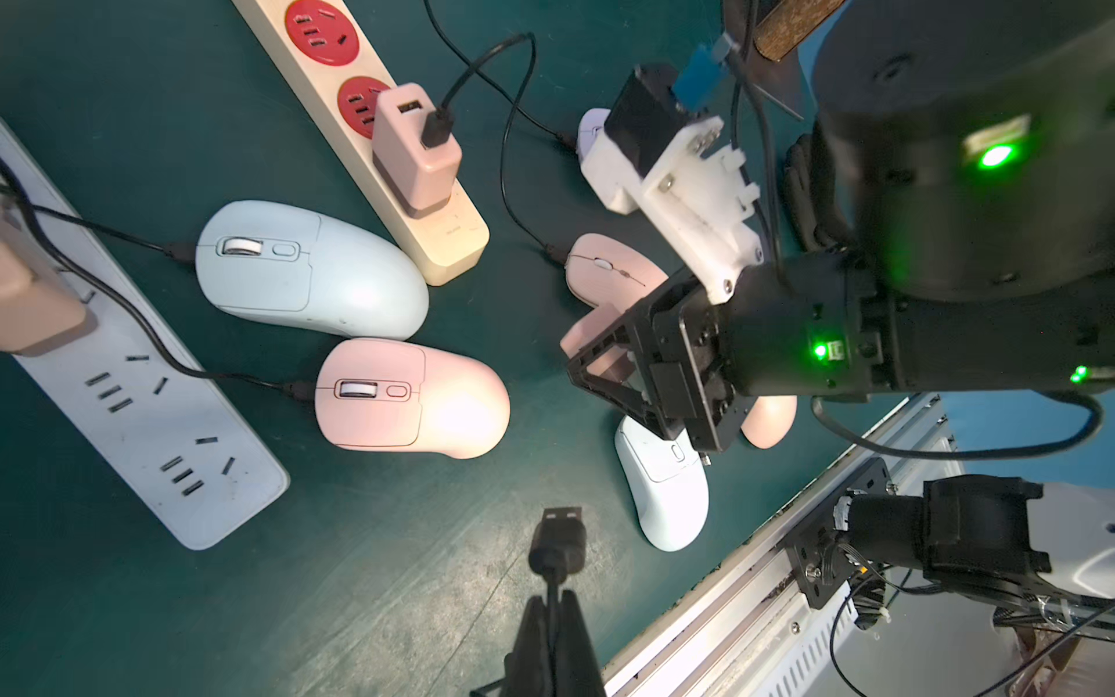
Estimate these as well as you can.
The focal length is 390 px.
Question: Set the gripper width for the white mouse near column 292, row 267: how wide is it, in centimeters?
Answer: 5.5 cm

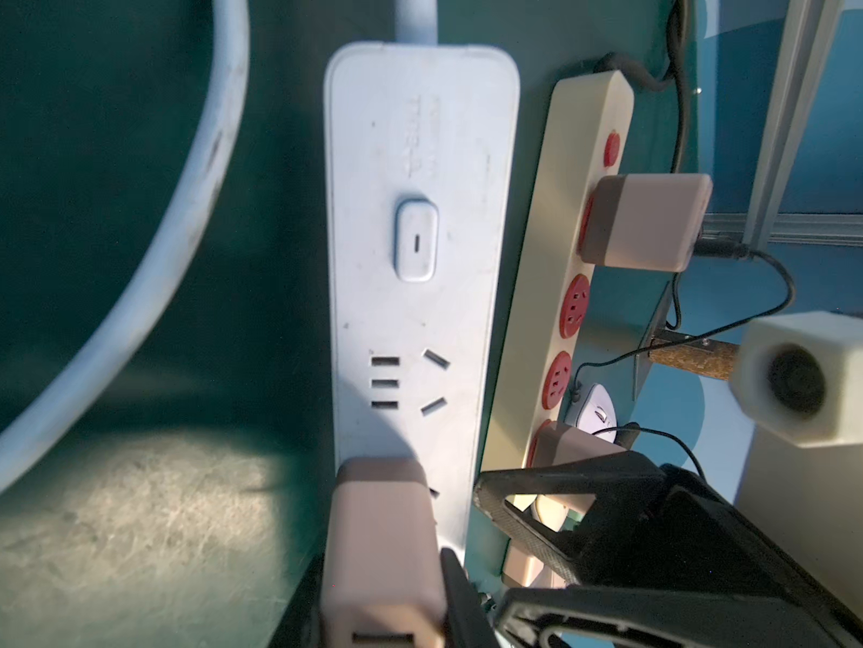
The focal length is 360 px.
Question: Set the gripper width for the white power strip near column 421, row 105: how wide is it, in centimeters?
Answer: 4.0 cm

